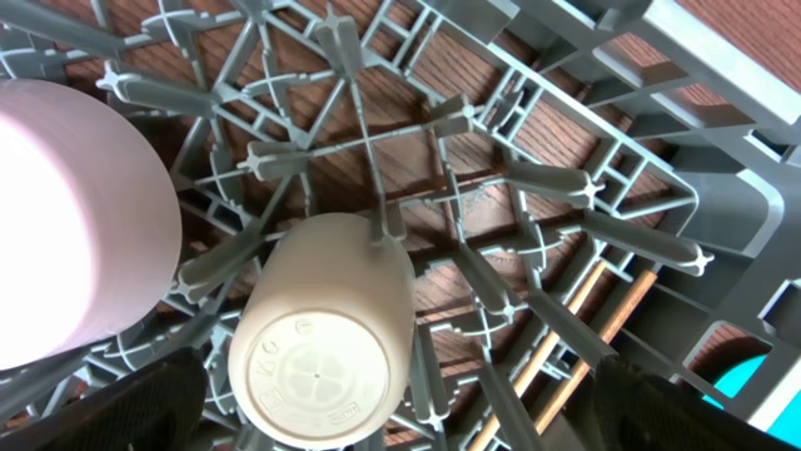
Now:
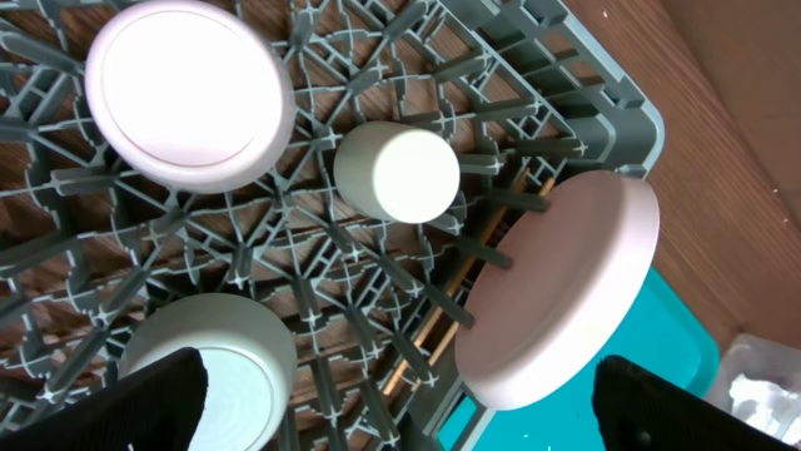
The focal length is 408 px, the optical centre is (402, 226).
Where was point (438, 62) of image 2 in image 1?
[434, 102]
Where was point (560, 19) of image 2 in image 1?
[637, 11]
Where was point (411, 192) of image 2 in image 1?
[299, 405]
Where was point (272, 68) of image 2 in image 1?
[62, 188]
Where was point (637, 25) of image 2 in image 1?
out of view
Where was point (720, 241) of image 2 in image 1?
out of view
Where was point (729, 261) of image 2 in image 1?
out of view
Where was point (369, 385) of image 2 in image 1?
out of view
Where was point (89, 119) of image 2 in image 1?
out of view
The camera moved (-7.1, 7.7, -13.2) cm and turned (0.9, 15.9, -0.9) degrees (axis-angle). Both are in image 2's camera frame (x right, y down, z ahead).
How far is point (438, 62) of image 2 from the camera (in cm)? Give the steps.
Match in image 1: (434, 102)
Lens distortion: small
Corrected for the turn = (434, 102) rotated by (-0.9, -15.9, 0.9) degrees = (322, 107)
Shift in x = 322 − 438 = -116 px
Pixels from centre = 322 − 402 = -80 px
Depth = (focal length × move right − pixels from centre × move ahead) / shift = (408 × (-7.1) − (-80) × (-13.2)) / (-116) = (-2896.8 − 1056) / (-116) = -3952.8 / (-116) = 34.1 cm
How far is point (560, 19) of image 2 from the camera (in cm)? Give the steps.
Match in image 1: (637, 11)
Lens distortion: small
Corrected for the turn = (637, 11) rotated by (-0.9, -15.9, 0.9) degrees = (506, 44)
Shift in x = 506 − 560 = -54 px
Pixels from centre = 506 − 402 = 104 px
Depth = (focal length × move right − pixels from centre × move ahead) / shift = (408 × (-7.1) − 104 × (-13.2)) / (-54) = (-2896.8 − (-1372.8)) / (-54) = -1524 / (-54) = 28.2 cm
